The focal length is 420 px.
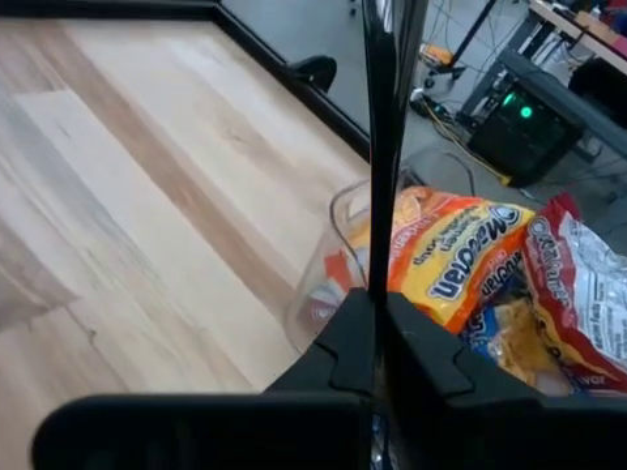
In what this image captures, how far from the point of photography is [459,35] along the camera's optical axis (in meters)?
3.39

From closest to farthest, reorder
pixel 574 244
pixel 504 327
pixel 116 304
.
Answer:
pixel 504 327, pixel 574 244, pixel 116 304

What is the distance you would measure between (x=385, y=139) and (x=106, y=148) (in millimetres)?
309

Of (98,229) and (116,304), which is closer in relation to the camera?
(116,304)

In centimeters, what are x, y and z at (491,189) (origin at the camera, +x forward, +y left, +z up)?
(244.9, -105.5, 26.6)

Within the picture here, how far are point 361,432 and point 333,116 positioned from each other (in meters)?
0.48

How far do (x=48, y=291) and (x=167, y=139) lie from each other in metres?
0.17

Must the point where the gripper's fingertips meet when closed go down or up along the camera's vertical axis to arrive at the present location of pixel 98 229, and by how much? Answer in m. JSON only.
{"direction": "up", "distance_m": 0.023}

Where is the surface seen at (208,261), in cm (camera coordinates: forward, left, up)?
(30.5, 7.4, -1.9)

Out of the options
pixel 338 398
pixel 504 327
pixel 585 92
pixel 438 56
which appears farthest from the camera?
pixel 438 56

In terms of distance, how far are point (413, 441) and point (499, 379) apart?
0.066ft

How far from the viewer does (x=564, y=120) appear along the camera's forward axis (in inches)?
92.82

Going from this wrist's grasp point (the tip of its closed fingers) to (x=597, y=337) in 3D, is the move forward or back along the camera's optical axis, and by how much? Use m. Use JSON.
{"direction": "forward", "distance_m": 0.071}

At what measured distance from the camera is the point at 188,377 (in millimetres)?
246

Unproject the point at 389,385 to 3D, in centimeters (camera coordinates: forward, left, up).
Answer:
(8.7, -1.6, -3.1)

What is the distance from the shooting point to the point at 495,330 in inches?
8.52

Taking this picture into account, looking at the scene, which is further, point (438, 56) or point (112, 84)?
point (438, 56)

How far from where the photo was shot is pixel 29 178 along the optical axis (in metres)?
0.29

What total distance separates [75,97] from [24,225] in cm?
14.5

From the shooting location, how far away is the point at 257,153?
1.344 feet

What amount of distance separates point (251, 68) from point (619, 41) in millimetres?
2759

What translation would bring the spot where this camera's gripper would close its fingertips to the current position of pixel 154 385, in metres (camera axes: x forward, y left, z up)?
(0.128, 0.103, -0.064)

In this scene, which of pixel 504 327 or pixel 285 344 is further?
pixel 285 344

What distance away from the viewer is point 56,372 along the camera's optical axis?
223 mm

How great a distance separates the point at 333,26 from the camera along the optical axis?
3.29 meters

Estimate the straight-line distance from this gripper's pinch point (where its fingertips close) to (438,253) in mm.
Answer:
146

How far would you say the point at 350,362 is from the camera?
6.7 cm
